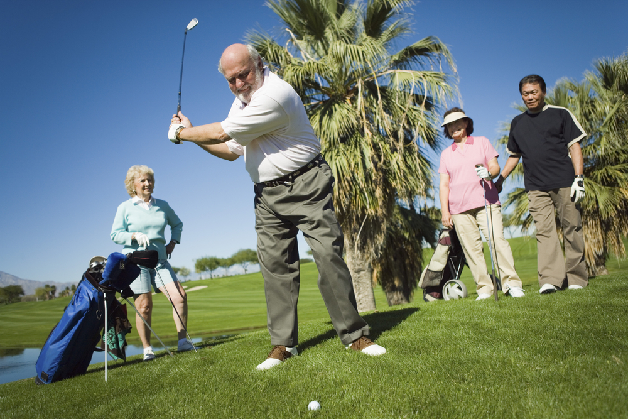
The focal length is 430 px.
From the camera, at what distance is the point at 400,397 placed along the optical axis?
1788mm

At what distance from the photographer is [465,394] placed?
1745 millimetres

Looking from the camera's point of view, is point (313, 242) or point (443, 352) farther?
point (313, 242)

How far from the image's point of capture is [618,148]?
9.95 metres

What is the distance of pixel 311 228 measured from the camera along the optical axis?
2.89 metres

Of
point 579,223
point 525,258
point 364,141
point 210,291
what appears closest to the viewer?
point 579,223

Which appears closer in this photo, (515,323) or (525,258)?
(515,323)

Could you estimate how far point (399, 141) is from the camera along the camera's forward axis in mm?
9250

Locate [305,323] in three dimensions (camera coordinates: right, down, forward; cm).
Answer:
(-11, 151, 569)

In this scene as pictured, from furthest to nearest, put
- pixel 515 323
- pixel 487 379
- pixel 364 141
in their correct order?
pixel 364 141 → pixel 515 323 → pixel 487 379

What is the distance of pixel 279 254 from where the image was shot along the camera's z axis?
9.96 ft

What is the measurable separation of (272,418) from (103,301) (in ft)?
7.82

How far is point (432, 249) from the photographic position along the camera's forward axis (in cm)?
1326

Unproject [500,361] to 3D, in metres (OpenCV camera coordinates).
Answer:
(0.90, 0.74, 2.07)

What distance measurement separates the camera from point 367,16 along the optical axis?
33.4 ft

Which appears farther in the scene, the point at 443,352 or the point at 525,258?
the point at 525,258

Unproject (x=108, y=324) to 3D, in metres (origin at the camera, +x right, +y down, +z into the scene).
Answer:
(-1.78, 0.99, 3.69)

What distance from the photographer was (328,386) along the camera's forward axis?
2080 mm

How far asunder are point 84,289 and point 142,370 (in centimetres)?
87

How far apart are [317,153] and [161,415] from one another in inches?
73.9

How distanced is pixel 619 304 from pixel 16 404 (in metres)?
4.01

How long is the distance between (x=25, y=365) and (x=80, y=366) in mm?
4870

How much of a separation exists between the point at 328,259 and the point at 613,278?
3895 mm
